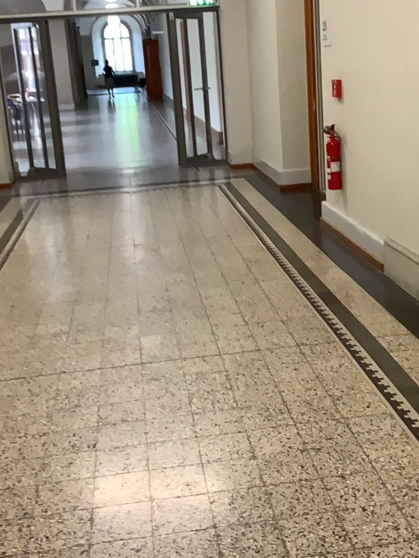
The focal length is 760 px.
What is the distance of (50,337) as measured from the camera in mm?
4278

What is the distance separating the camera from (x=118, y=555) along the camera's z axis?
2424 mm

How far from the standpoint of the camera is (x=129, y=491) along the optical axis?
2.76 metres

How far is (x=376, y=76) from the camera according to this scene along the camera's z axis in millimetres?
4848

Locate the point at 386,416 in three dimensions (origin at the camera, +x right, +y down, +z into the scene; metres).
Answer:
(0.72, 0.56, 3.14)

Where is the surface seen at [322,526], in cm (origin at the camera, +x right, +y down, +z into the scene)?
(36, 78, 247)

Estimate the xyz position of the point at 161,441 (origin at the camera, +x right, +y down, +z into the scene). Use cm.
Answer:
(-19, 64, 309)

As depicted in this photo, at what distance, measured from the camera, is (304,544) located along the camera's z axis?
2395mm

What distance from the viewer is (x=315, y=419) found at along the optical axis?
3153mm

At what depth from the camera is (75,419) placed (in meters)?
3.32

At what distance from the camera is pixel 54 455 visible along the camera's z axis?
3040 millimetres

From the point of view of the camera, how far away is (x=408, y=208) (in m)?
4.59
